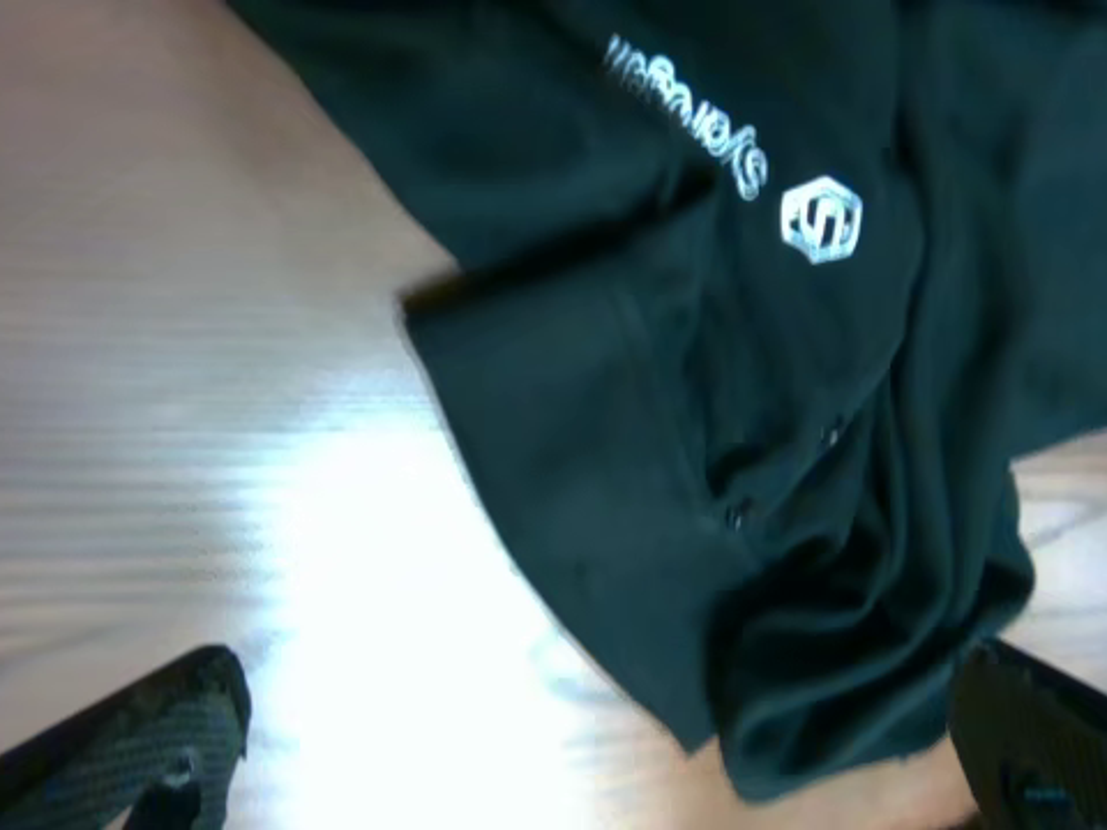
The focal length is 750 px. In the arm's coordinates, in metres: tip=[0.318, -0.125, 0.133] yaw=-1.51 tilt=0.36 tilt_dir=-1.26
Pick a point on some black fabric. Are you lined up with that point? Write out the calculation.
Black fabric: at (746, 416)
Where the gripper would land: (432, 367)
Offset right in the image ≈ 0.100 m
Offset up in the image ≈ -0.023 m
Image right, in the arm's axes = (cos(yaw), sin(yaw)) = (cos(-1.51), sin(-1.51)) = (0.061, -0.998)
Image up, in the arm's axes = (-sin(yaw), cos(yaw)) = (0.998, 0.061)
Move = offset right × image right + offset up × image up = 0.100 × (0.061, -0.998) + (-0.023) × (0.998, 0.061) = (-0.017, -0.101) m
New position = tip + move = (0.318, -0.125) + (-0.017, -0.101) = (0.301, -0.226) m
Distance to move = √((-0.017)² + (-0.101)²) = 0.102 m
Lined up (within 0.02 m)? 0.102 ≥ 0.02, so no
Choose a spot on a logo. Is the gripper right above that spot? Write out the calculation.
Logo: at (817, 206)
Where the gripper would land: (432, 367)
Offset right in the image ≈ 0.115 m
Offset up in the image ≈ 0.044 m
Image right, in the arm's axes = (cos(yaw), sin(yaw)) = (cos(-1.51), sin(-1.51)) = (0.061, -0.998)
Image up, in the arm's axes = (-sin(yaw), cos(yaw)) = (0.998, 0.061)
Move = offset right × image right + offset up × image up = 0.115 × (0.061, -0.998) + 0.044 × (0.998, 0.061) = (0.051, -0.112) m
New position = tip + move = (0.318, -0.125) + (0.051, -0.112) = (0.369, -0.237) m
Distance to move = √(0.051² + (-0.112)²) = 0.123 m
Lined up (within 0.02 m)? 0.123 ≥ 0.02, so no
